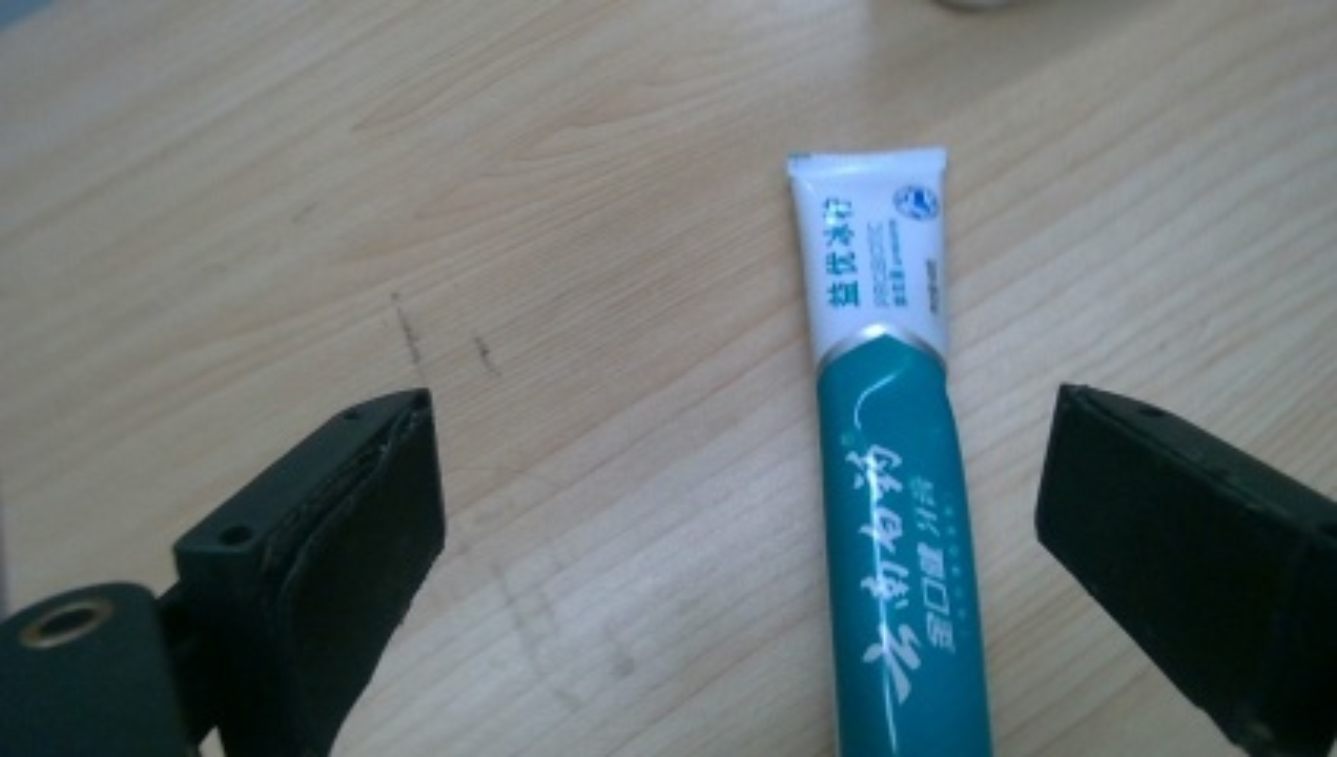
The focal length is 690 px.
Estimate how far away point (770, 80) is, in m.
0.234
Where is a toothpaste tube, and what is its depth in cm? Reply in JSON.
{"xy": [912, 701], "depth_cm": 13.7}
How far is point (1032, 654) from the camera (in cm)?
15.8
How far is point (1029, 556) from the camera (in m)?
0.165
